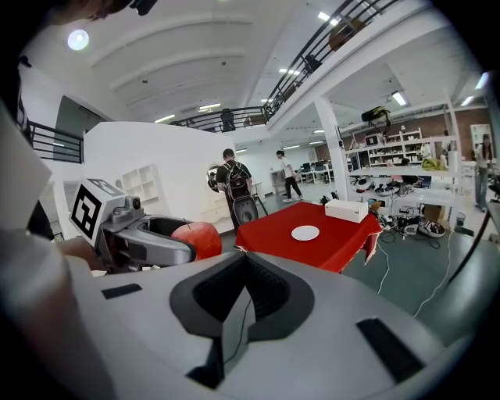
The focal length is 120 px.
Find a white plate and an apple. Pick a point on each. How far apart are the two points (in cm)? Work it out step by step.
White plate: at (305, 233), depth ≈ 61.3 cm
Apple: at (197, 238), depth ≈ 14.3 cm
Difference in the image plane ≈ 41.3 cm
Depth difference = 61.3 − 14.3 = 47.0 cm
Distance = √(difference in the image plane² + depth difference²) = √(41.3² + 47.0²) = 62.6 cm
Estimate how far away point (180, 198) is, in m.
2.23
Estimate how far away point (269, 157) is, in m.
5.35
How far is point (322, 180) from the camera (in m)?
6.26
